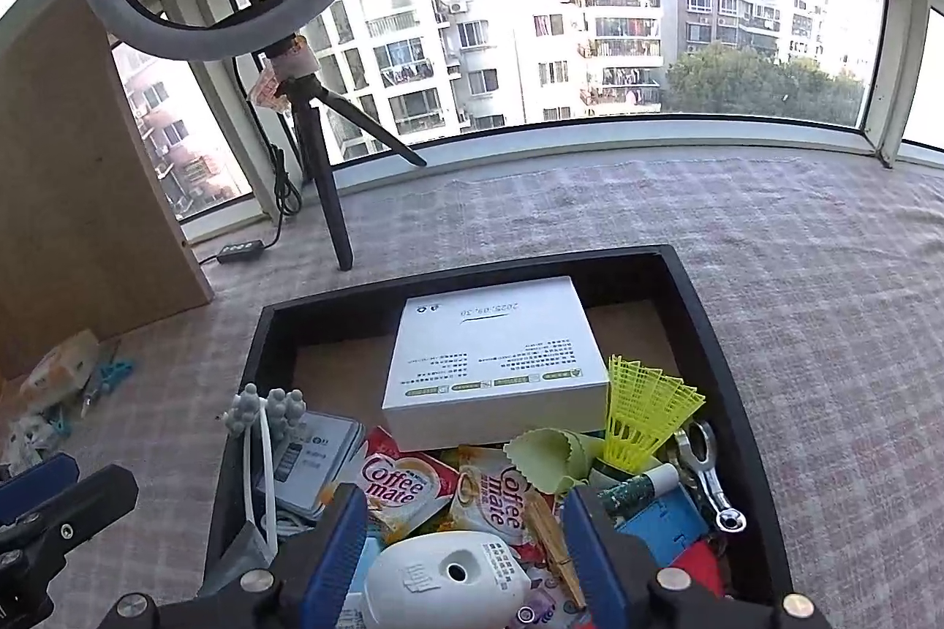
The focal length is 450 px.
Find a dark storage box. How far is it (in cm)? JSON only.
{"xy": [638, 296], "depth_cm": 32.6}
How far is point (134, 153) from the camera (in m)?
0.309
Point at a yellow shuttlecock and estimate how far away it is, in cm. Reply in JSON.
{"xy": [651, 401], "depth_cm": 22.2}
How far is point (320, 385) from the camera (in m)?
0.340
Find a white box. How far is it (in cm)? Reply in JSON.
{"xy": [488, 366], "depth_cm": 24.7}
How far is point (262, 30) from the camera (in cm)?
24.8
